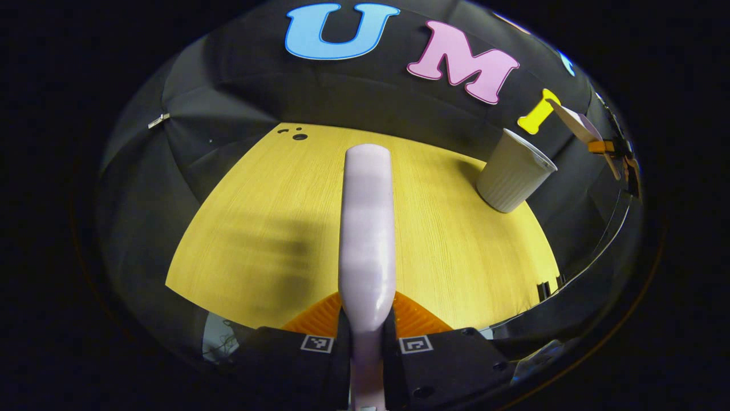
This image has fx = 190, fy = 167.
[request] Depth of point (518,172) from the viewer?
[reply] 37.0 cm
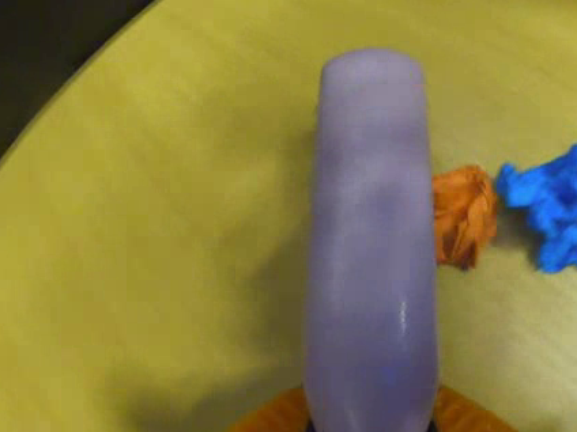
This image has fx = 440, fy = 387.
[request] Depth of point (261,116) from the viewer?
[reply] 23.5 cm
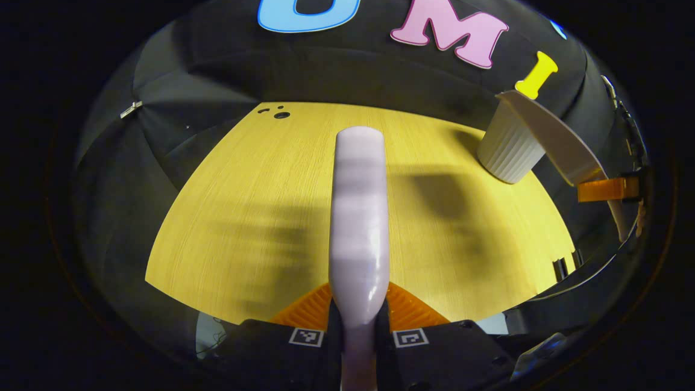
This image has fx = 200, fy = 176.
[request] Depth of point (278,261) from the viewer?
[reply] 26.6 cm
